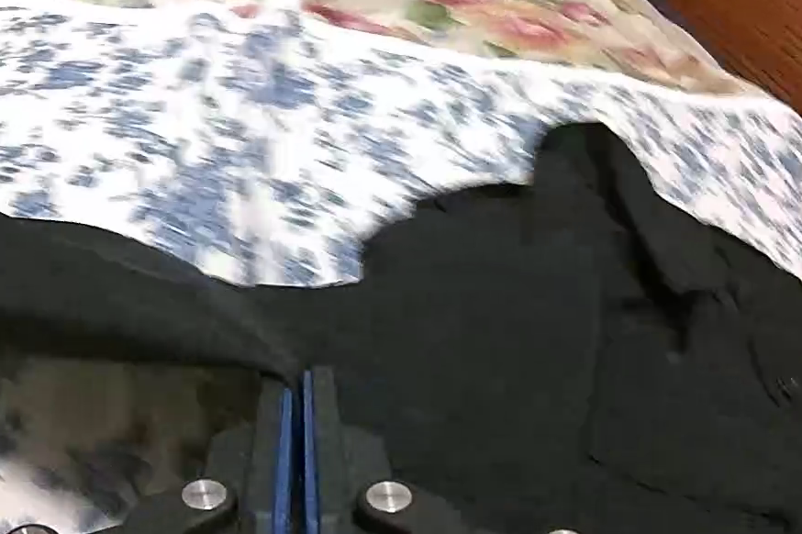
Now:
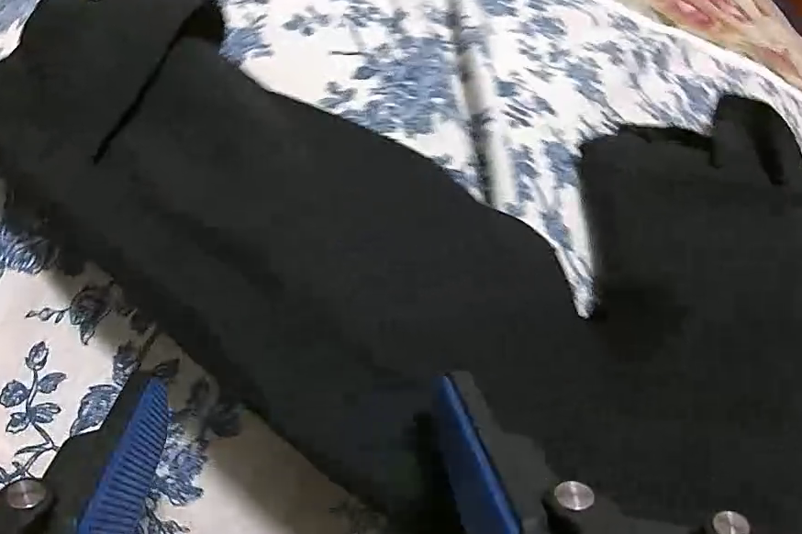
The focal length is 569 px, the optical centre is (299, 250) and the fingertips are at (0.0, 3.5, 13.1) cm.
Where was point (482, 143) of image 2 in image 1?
[251, 262]
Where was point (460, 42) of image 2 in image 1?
[242, 156]
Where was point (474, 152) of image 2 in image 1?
[243, 270]
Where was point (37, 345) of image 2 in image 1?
out of view
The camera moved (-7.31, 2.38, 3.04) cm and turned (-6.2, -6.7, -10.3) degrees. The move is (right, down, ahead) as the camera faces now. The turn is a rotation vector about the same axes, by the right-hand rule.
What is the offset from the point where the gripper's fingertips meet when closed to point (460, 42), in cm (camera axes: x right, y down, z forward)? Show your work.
Match in image 1: (242, 156)
Lens distortion: too large to triangulate
Depth by eye ≈ 29.5 cm
Right of the camera ≈ 9.0 cm
Down from the camera ≈ -11.7 cm
From the fingertips = (right, down, depth) - fingertips = (9.0, -11.7, 29.5) - (0.0, 3.5, 13.1) = (9.0, -15.2, 16.4) cm
Between the fingers? no
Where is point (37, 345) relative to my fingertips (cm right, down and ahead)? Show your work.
Match in image 1: out of view, so can't triangulate
Depth by eye ≈ 15.4 cm
Right of the camera ≈ -7.8 cm
Down from the camera ≈ 2.8 cm
From the fingertips = (right, down, depth) - fingertips = (-7.8, 2.8, 15.4) - (0.0, 3.5, 13.1) = (-7.8, -0.7, 2.3) cm
Between the fingers? no
